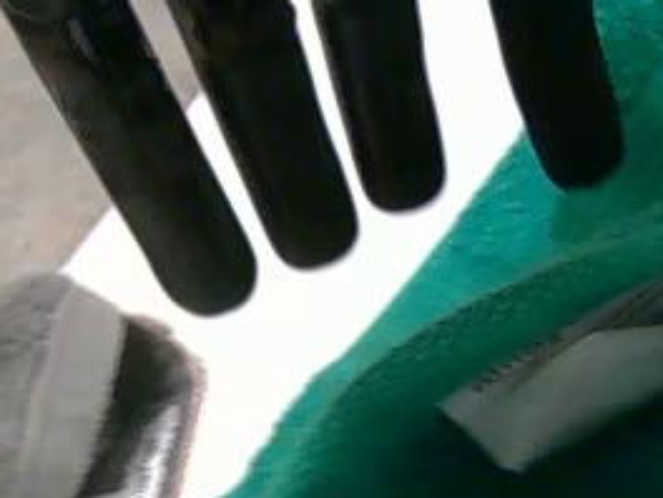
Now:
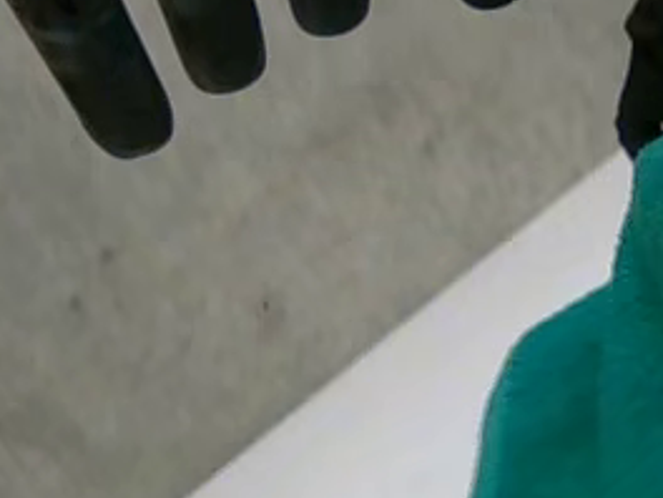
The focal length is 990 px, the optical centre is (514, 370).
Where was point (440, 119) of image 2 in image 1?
out of view
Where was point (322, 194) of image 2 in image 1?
out of view
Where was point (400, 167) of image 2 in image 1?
out of view
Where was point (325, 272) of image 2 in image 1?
out of view
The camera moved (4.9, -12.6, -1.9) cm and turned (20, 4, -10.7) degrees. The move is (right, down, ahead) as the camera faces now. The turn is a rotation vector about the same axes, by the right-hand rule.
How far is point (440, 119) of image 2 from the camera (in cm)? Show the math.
In image 1: out of view, so can't triangulate
Estimated depth ≈ 84.0 cm
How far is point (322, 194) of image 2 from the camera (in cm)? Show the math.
In image 1: out of view, so can't triangulate
Estimated depth ≈ 77.0 cm
